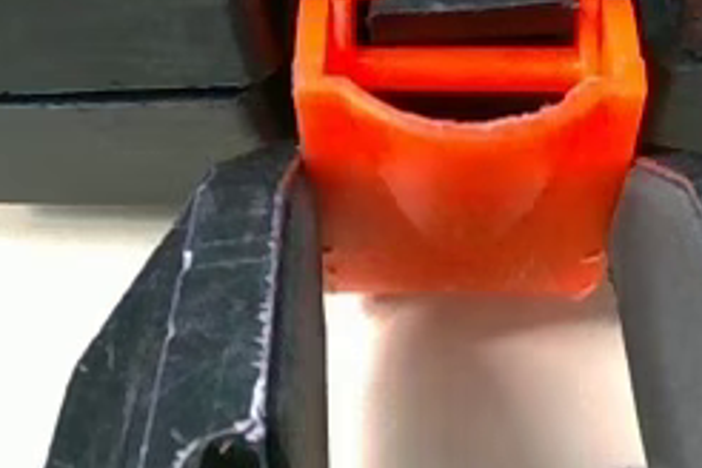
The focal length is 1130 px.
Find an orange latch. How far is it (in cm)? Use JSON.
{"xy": [438, 204], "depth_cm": 10.0}
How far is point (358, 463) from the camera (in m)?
0.119
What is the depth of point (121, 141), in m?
0.107
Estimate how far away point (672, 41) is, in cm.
9.6
